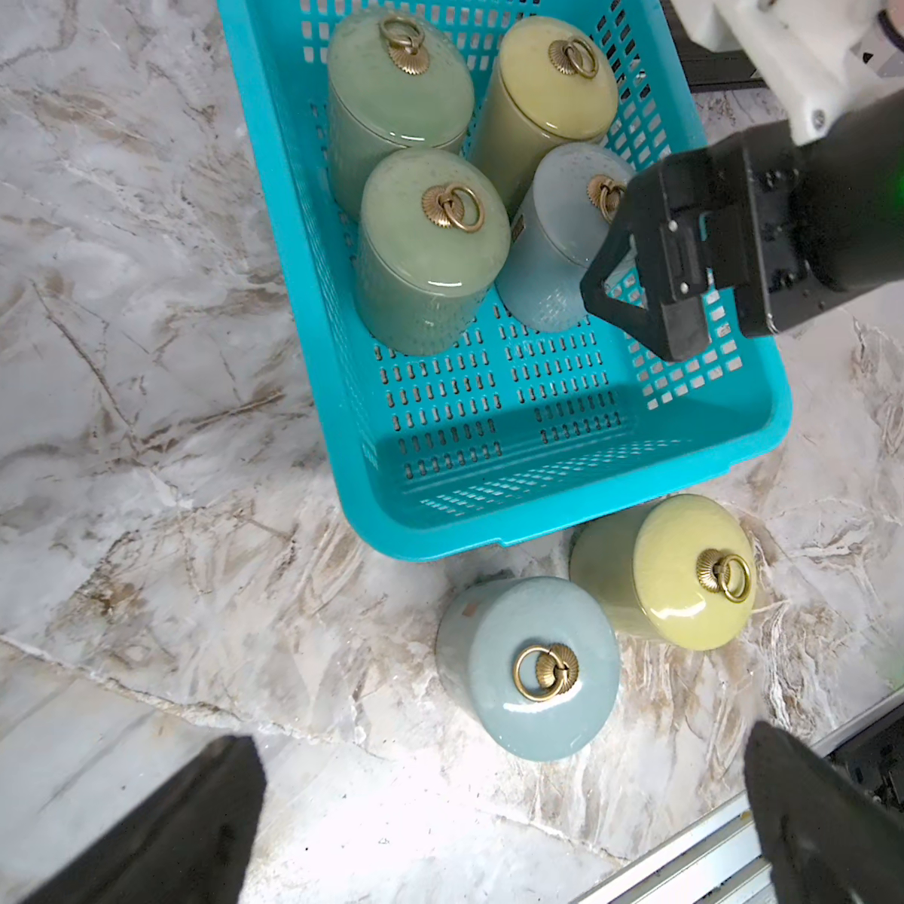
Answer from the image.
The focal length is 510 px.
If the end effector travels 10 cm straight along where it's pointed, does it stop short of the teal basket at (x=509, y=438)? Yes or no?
yes

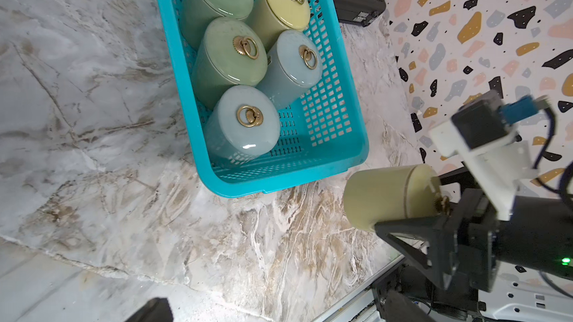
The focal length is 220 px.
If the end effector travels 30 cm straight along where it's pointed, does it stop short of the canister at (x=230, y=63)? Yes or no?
no

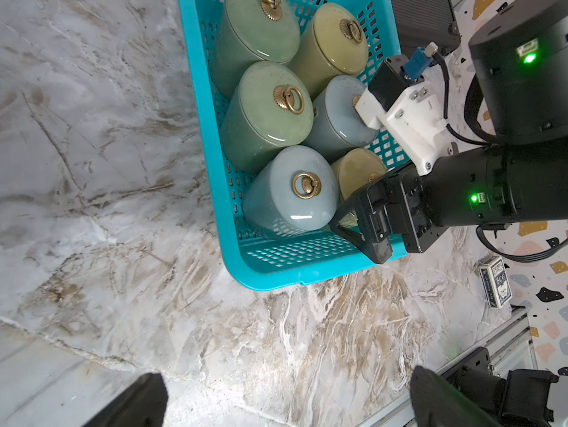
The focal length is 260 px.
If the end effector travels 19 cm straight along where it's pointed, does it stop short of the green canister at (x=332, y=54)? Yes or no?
yes

